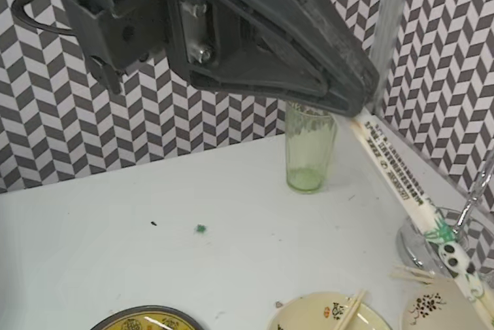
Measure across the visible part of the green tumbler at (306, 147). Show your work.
Physical span ≈ 7.4 cm
Edge pixels: (285, 147), (334, 148)
Span in the image = √((334 - 285)² + (148 - 147)²) = 49 px
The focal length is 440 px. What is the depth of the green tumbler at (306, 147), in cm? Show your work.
Depth = focal length × physical span / span in the image = 440 × 7.4 / 49 = 66.4 cm
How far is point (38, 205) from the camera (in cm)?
62.9
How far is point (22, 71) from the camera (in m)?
0.601
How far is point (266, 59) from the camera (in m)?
0.176
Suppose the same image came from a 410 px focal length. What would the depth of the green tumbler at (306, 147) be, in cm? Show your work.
Depth = focal length × physical span / span in the image = 410 × 7.4 / 49 = 61.9 cm
